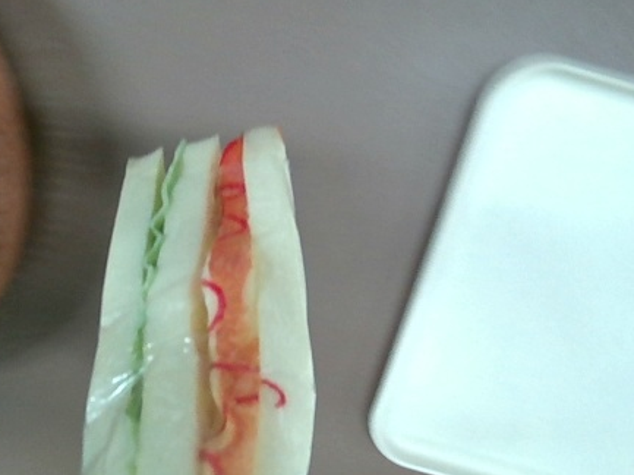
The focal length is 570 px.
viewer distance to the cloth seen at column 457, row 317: no cloth visible
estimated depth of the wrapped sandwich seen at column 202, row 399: 3.8 inches
